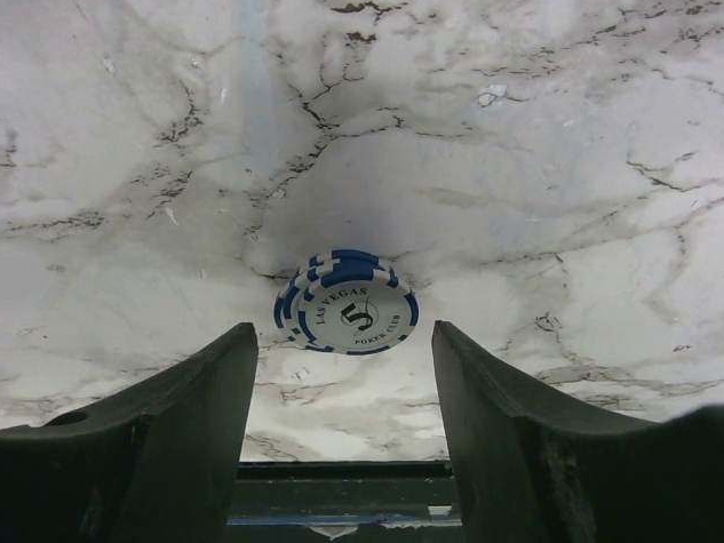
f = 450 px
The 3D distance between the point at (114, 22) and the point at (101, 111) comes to 24 millimetres.
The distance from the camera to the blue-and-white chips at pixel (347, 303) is 144 millimetres.
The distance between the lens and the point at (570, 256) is 160 millimetres.
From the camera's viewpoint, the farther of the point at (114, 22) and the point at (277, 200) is the point at (277, 200).
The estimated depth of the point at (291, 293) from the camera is 145 millimetres.
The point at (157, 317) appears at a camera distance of 175 millimetres.
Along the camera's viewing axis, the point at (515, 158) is 133 millimetres out.
